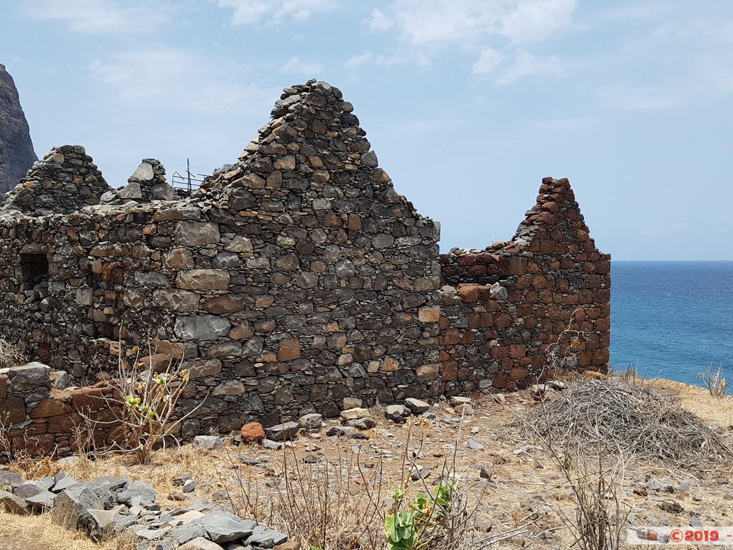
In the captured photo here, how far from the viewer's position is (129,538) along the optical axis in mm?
4150

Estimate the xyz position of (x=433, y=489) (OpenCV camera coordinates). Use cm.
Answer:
(62, 199, 599)

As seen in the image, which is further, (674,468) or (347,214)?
(347,214)

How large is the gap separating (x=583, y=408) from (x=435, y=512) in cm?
472

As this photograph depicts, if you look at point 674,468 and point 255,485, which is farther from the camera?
point 674,468

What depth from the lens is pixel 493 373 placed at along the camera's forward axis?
408 inches

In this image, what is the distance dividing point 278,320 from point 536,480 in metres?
3.41

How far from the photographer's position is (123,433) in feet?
22.0

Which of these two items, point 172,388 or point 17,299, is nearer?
point 172,388

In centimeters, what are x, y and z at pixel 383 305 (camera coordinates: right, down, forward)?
(23, 42, 890)

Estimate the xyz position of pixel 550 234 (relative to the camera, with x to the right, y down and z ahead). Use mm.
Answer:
(3139, -698, 11075)

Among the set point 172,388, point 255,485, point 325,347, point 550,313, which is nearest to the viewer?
point 255,485

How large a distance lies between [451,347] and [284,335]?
10.0ft

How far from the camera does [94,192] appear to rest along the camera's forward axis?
11836 millimetres

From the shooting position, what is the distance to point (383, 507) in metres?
4.59

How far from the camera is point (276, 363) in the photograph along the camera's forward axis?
7.79 m

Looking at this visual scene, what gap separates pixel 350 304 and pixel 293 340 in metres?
0.99

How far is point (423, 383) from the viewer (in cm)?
940

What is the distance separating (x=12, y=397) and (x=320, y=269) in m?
3.73

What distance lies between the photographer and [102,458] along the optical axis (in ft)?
21.4

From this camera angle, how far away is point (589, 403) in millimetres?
8073

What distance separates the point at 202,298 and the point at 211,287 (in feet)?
0.50

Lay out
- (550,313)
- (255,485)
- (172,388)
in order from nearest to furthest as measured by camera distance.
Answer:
(255,485)
(172,388)
(550,313)
